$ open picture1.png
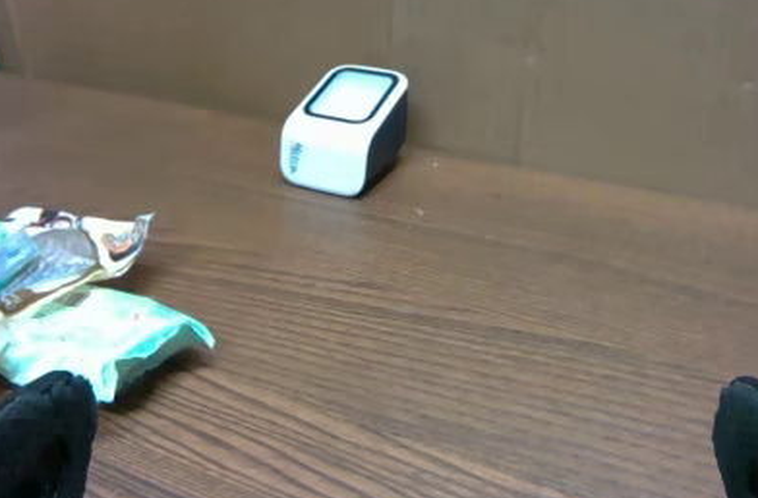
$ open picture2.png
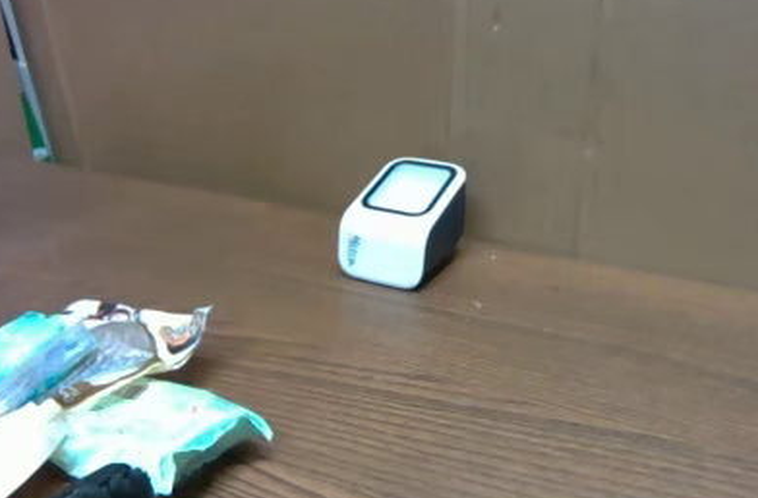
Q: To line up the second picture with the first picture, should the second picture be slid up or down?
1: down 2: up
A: 2
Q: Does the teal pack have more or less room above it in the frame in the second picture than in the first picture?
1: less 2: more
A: 2
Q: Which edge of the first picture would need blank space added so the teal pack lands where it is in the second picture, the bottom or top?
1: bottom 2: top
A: 2
